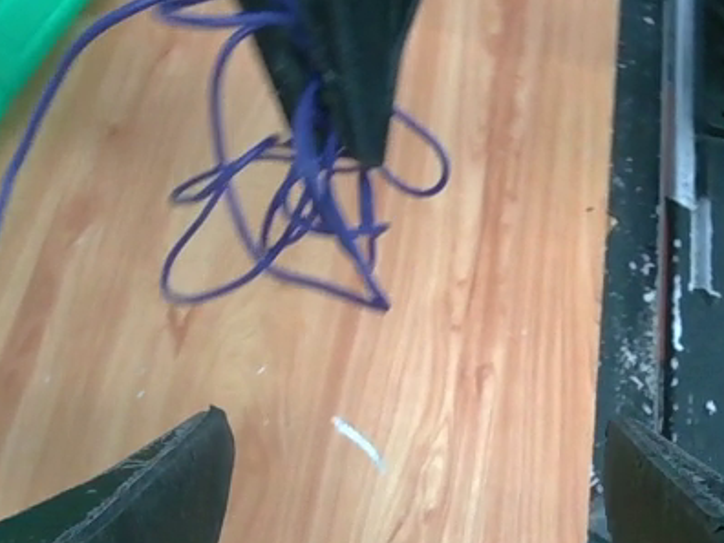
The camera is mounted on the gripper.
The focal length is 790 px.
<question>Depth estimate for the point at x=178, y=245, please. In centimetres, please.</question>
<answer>39.0 centimetres</answer>
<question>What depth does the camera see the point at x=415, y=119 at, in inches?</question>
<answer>17.3 inches</answer>
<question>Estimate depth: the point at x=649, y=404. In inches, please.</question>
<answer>15.6 inches</answer>
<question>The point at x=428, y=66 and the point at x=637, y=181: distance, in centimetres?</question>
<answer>13.5 centimetres</answer>
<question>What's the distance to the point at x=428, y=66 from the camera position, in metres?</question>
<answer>0.458 metres</answer>
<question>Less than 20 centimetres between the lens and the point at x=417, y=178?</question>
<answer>no</answer>
